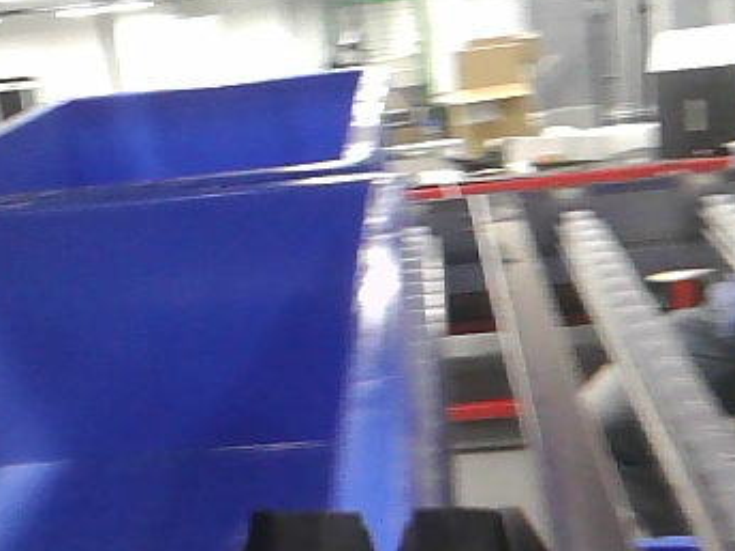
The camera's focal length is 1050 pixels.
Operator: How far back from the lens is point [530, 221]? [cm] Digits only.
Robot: 113.6
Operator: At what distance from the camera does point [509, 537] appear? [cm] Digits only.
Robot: 11.1
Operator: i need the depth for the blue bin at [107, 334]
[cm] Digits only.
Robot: 65.0
